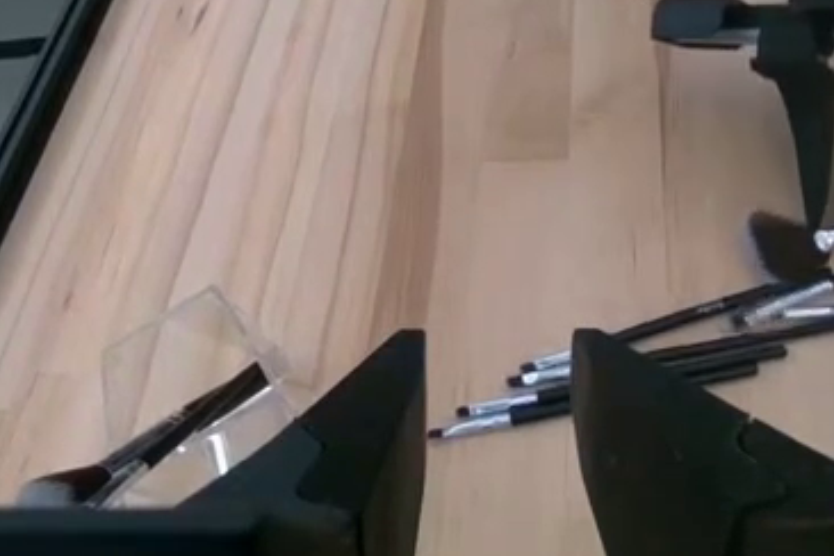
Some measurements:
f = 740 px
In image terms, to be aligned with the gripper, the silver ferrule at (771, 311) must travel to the left.
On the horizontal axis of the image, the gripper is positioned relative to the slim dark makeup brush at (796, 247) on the left.
